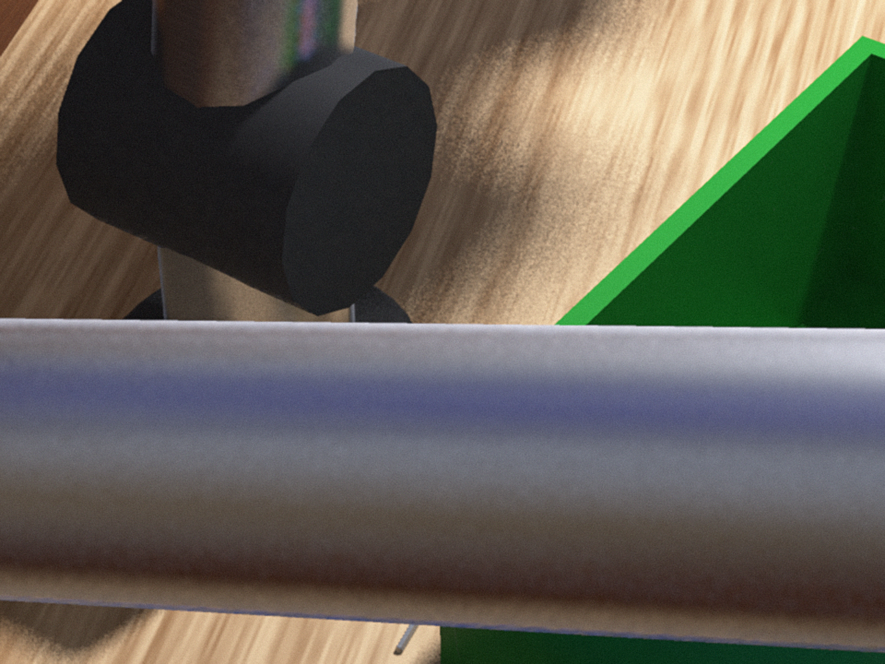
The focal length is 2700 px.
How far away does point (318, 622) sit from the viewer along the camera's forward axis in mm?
1026

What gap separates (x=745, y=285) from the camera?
1.085 m

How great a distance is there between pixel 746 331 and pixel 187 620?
571mm

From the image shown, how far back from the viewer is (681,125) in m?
1.271

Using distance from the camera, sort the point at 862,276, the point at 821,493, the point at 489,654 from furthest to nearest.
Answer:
the point at 862,276, the point at 489,654, the point at 821,493

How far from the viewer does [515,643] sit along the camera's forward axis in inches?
38.05

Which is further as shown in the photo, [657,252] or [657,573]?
[657,252]

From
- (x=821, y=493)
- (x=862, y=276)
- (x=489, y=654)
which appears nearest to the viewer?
(x=821, y=493)

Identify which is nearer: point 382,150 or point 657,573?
point 657,573

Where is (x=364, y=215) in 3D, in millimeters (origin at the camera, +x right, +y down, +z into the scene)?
(-29, -44, 1012)

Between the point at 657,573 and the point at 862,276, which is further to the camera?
the point at 862,276

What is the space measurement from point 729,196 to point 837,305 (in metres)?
0.145

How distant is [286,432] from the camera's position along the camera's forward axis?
0.498 m

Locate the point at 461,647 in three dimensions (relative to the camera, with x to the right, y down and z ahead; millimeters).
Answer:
(7, 116, 988)

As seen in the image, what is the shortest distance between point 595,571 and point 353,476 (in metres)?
0.048

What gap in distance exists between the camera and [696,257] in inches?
40.68

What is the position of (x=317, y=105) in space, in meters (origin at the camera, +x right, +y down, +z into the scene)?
(-0.045, -0.081, 0.967)

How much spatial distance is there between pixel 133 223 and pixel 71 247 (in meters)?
0.191

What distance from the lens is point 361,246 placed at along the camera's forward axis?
1020 millimetres

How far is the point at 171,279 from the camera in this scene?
41.07 inches

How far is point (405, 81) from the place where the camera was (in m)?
1.001

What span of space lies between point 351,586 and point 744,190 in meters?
0.572

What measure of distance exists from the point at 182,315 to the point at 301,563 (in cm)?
55.6
